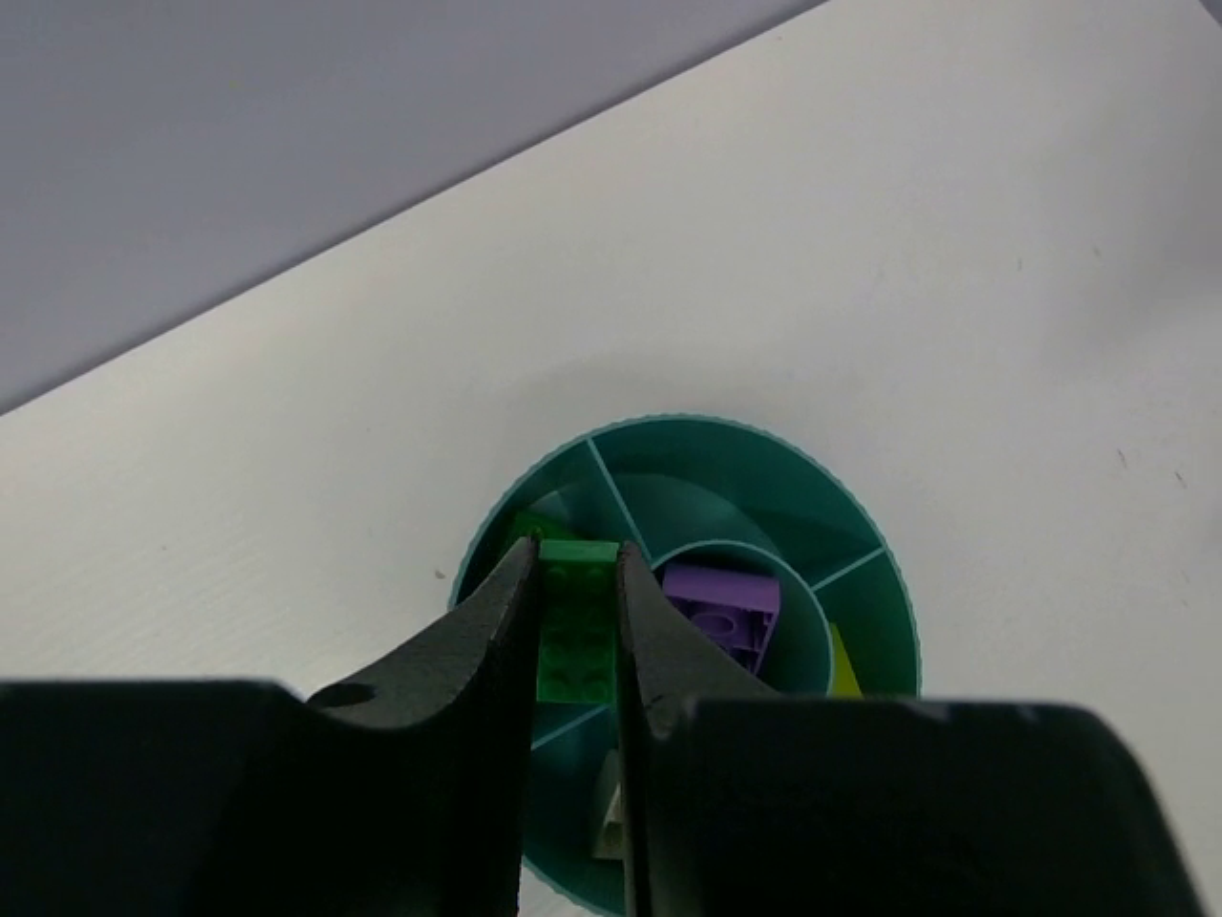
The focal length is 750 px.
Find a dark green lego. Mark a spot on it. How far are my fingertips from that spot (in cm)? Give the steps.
Where the fingertips would meet: at (578, 552), depth ≈ 14.9 cm
Dark green lego: at (579, 568), depth ≈ 13.4 cm
Ahead = object depth − fingertip depth = 13.4 − 14.9 = -1.5 cm
Right of the fingertips ≈ 0.1 cm
Down from the fingertips ≈ 0.1 cm
Total distance = √(ahead² + right² + down²) = √((-1.5)² + 0.1² + 0.1²) = 1.5 cm
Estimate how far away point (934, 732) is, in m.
0.033
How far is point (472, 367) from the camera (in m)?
0.322
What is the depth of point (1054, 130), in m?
0.426
